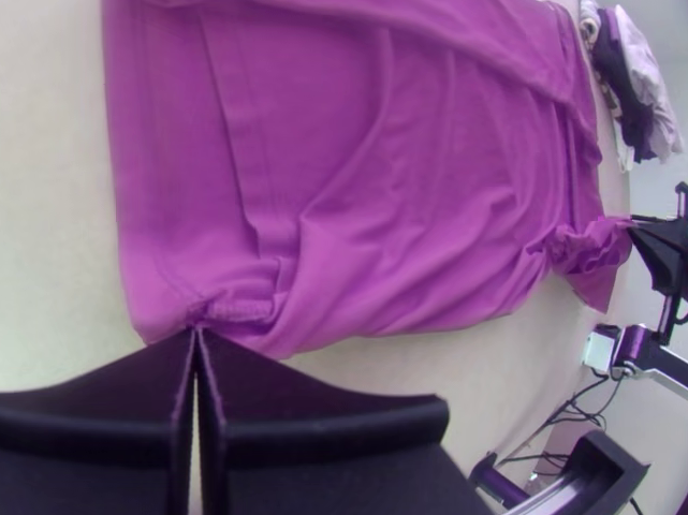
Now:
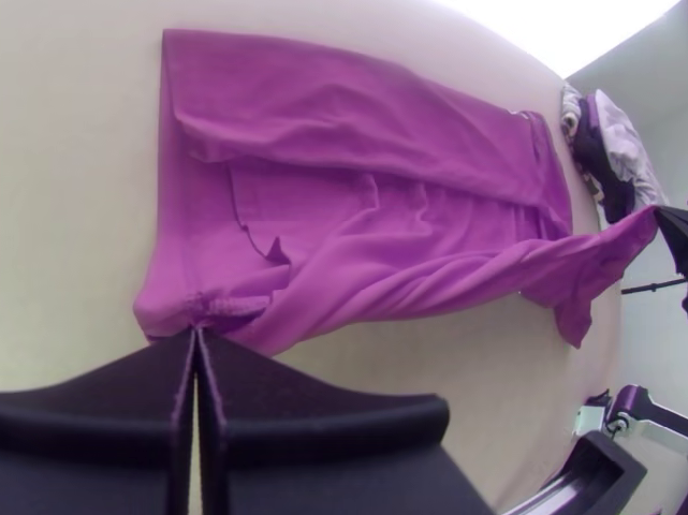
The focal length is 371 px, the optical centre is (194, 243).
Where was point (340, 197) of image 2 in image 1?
[354, 56]
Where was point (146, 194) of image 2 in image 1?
[83, 57]
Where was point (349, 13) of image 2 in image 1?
out of view
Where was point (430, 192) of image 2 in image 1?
[460, 66]
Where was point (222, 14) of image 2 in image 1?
out of view
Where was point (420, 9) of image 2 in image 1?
out of view
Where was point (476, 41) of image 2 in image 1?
out of view
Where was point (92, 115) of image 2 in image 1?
out of view
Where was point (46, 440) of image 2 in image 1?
on the gripper
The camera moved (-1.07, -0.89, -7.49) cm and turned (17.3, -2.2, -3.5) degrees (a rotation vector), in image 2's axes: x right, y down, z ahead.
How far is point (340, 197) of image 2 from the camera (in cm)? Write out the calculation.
Match in image 1: (354, 56)
Lens distortion: too large to triangulate
Estimated depth ≈ 27.6 cm
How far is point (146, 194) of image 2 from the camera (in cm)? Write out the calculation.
Match in image 1: (83, 57)
Lens distortion: too large to triangulate
Estimated depth ≈ 26.3 cm
